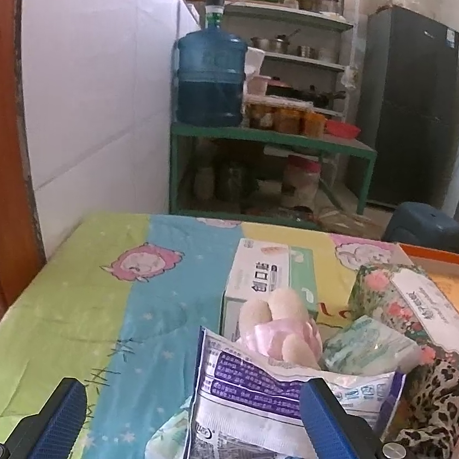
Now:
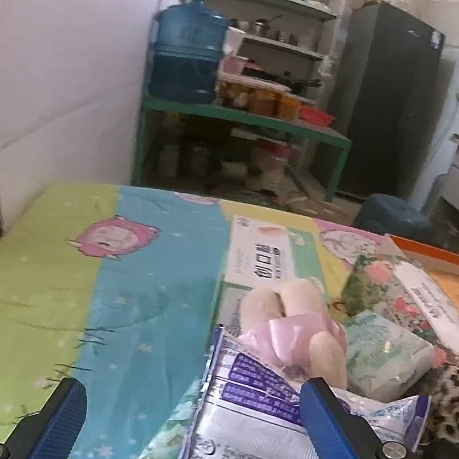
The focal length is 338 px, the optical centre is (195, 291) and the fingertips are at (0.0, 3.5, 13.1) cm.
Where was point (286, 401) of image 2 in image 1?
[264, 394]
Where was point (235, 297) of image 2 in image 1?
[235, 309]
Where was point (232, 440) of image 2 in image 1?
[223, 427]
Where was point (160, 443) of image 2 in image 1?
[169, 425]
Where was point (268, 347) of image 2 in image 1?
[254, 348]
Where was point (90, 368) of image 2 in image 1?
[120, 372]
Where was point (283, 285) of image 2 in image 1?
[270, 296]
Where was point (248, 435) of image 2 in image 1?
[235, 424]
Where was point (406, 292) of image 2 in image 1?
[401, 297]
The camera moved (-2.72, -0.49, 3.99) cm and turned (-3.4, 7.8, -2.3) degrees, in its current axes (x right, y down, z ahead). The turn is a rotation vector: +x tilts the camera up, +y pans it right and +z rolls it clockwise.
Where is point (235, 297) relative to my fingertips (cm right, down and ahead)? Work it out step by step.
Match in image 1: (235, 309)
Lens distortion: small
With the camera's turn undone = (235, 309) rotated by (3.4, -7.8, 2.3) degrees = (188, 290)
Shift in x = 188 - 235 = -47 px
Pixels from centre = 188 - 195 = -7 px
Depth = (focal length * move right - pixels from centre * move ahead) / shift = (338 * (-2.72) - (-7) * 3.99) / (-47) = (-919.36 - (-27.93)) / (-47) = -891.43 / (-47) = 19.0 cm
Right of the camera = (x - centre x) * depth / focal length = (235 - 195) * 19.0 / 338 = 2.2 cm
Down from the camera = (y - centre y) * depth / focal length = (297 - 291) * 19.0 / 338 = 0.3 cm
From the fingertips = (right, down, depth) - fingertips = (2.2, 0.3, 19.0) - (0.0, 3.5, 13.1) = (2.2, -3.2, 5.9) cm
Would closing now pinch that exact spot? no
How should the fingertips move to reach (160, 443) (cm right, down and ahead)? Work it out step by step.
Match in image 1: (169, 425)
Lens distortion: significant, but it mostly cancels in the depth
With the camera's turn undone = (169, 425) rotated by (3.4, -7.8, 2.3) degrees = (118, 403)
Shift in x = 118 - 160 = -42 px
Pixels from centre = 118 - 195 = -77 px
Depth = (focal length * move right - pixels from centre * move ahead) / shift = (338 * (-2.72) - (-77) * 3.99) / (-42) = (-919.36 - (-307.23)) / (-42) = -612.13 / (-42) = 14.6 cm
Right of the camera ~ -1.6 cm
Down from the camera ~ 7.1 cm
From the fingertips = (right, down, depth) - fingertips = (-1.6, 7.1, 14.6) - (0.0, 3.5, 13.1) = (-1.6, 3.6, 1.5) cm
Would closing now pinch that exact spot? no
